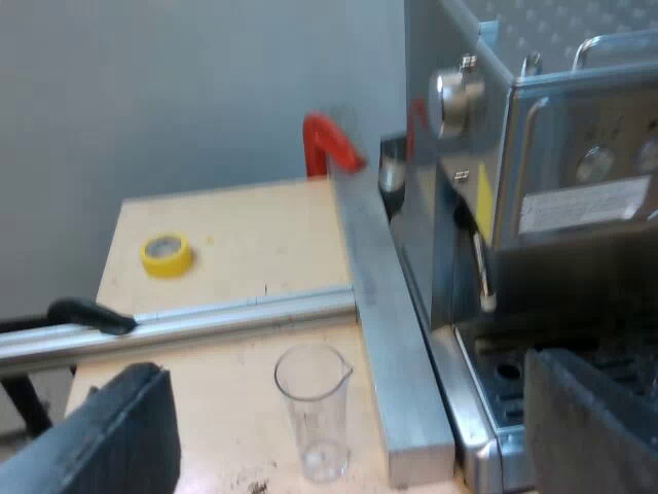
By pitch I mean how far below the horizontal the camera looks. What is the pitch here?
Roughly 39 deg
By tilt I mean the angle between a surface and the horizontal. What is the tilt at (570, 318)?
Roughly 3 deg
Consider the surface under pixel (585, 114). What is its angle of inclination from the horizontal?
Roughly 86 deg
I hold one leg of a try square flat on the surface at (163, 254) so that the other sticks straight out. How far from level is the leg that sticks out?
Roughly 90 deg
